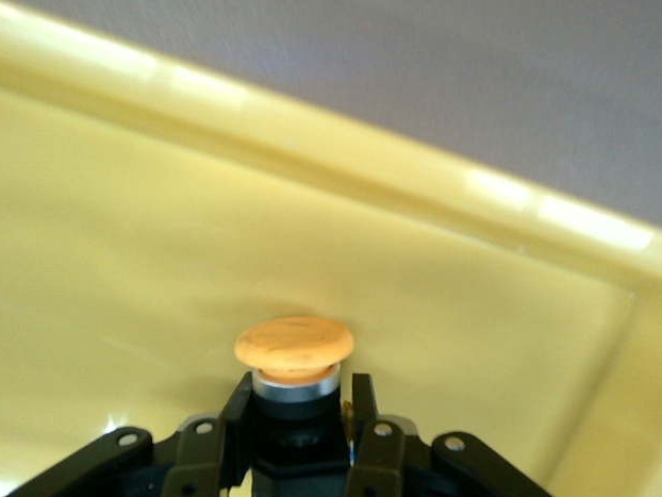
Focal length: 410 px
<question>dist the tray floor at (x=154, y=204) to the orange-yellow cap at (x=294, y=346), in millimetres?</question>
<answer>71 millimetres</answer>
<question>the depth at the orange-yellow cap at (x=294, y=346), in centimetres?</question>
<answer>14.1 centimetres</answer>
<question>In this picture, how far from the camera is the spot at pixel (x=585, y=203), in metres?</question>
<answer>0.159 metres</answer>
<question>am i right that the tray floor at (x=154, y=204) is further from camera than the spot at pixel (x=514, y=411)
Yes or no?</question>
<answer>no</answer>
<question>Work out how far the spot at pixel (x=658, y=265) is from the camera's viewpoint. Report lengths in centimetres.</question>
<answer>14.5 centimetres</answer>
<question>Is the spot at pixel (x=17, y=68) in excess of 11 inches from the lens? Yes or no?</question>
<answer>no</answer>
